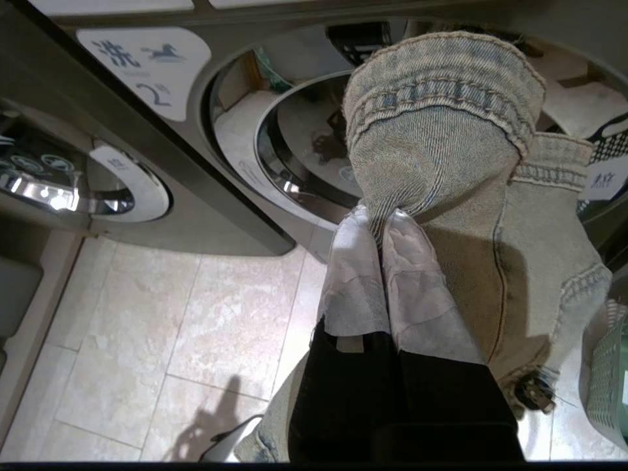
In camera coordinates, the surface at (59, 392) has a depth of 1.332 meters.
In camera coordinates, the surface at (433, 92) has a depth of 0.137 meters.
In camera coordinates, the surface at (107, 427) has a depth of 1.239 meters.
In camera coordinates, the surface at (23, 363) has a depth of 1.362 meters.
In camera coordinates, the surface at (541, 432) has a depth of 0.885 meters.
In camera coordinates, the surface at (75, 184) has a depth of 0.904 meters.
